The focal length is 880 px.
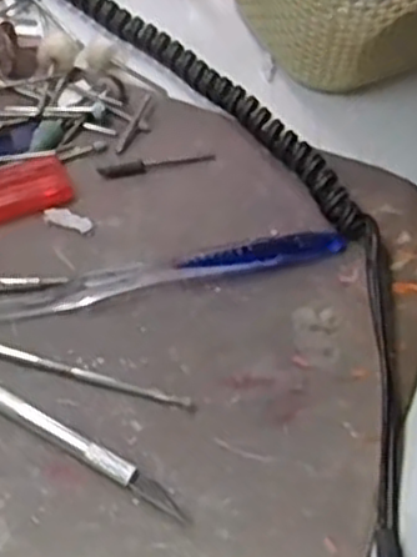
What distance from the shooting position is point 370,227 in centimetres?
37.0

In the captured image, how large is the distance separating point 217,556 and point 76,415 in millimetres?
73

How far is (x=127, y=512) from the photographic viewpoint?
0.317 meters

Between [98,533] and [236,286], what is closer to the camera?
[98,533]

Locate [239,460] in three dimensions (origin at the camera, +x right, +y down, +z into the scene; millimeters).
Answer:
(11, 67, 330)

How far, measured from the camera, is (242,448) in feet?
1.090

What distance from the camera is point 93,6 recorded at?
1.434 feet

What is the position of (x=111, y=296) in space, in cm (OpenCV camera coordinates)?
(-4.0, 0.7, 36.0)

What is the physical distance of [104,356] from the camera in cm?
34.7

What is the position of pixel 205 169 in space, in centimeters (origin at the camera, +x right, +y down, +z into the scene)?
(-0.1, -4.9, 39.7)

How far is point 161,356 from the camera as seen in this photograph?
349 millimetres

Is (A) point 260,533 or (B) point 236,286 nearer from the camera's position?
(A) point 260,533

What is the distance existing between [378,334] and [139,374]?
3.75 inches

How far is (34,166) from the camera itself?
0.384 metres

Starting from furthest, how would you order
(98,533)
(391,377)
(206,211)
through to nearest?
1. (206,211)
2. (391,377)
3. (98,533)

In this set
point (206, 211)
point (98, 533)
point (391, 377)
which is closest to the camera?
point (98, 533)

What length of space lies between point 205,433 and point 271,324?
0.054 m

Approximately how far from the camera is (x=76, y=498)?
319 mm

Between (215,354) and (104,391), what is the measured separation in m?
0.046

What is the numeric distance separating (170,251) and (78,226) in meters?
0.041

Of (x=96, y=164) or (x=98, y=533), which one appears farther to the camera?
(x=96, y=164)

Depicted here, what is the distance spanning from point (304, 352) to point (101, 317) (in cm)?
8.2

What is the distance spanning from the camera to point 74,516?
316 millimetres
